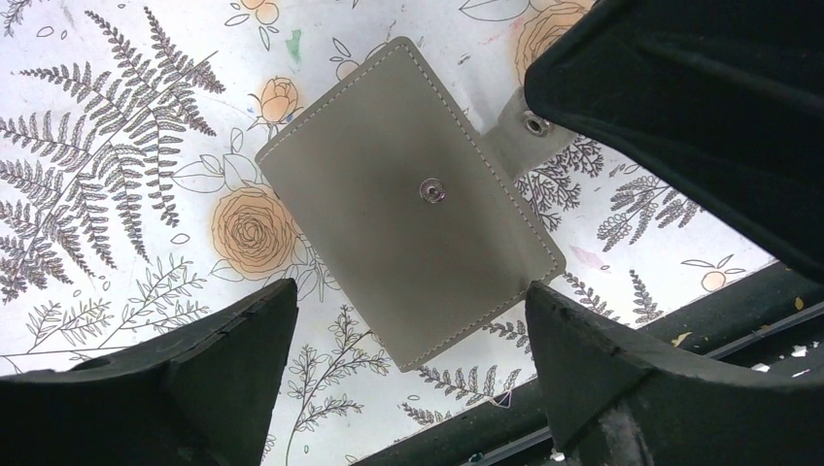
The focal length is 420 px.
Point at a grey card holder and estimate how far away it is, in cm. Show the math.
Pixel: (428, 235)
Edges: (330, 90), (487, 322)
Size in the image = √((487 − 330)² + (322 − 90)²) = 280 px
Actual size ≈ 10.3 cm
Distance from the camera = focal length × actual size ÷ size in the image = 420 × 10.3 ÷ 280 = 15.4 cm
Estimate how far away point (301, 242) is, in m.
0.18
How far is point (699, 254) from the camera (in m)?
0.16
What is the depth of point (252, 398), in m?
0.11
